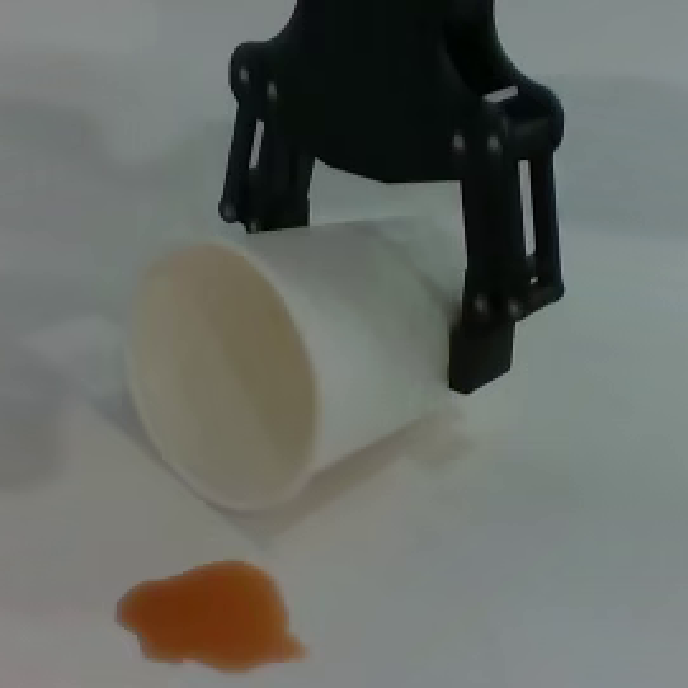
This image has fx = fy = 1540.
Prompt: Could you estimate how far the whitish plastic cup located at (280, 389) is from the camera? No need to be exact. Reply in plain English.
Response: The estimated depth of the whitish plastic cup located at (280, 389) from the camera is 38cm.

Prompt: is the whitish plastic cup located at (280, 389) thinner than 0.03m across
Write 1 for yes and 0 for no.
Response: 0

